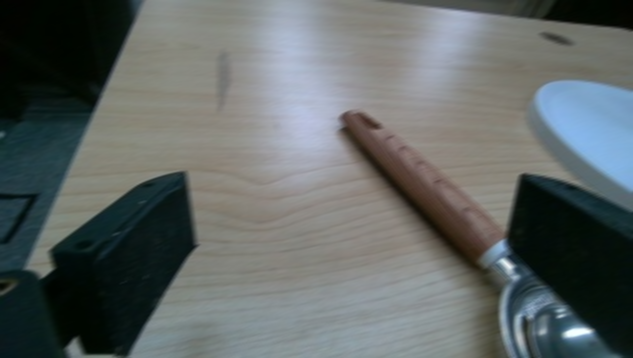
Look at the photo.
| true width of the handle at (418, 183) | 0.8 inches. |
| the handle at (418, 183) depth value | 6.6 inches. |
